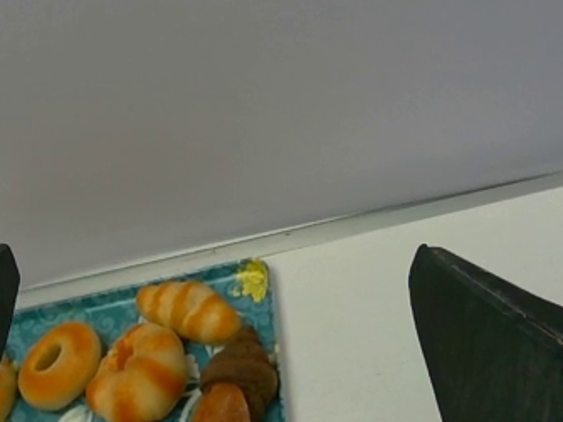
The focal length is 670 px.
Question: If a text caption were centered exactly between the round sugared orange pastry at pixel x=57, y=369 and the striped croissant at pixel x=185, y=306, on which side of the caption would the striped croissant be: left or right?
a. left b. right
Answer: b.

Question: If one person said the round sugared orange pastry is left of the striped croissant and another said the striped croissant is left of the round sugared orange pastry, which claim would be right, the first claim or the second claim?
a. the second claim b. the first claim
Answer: b.

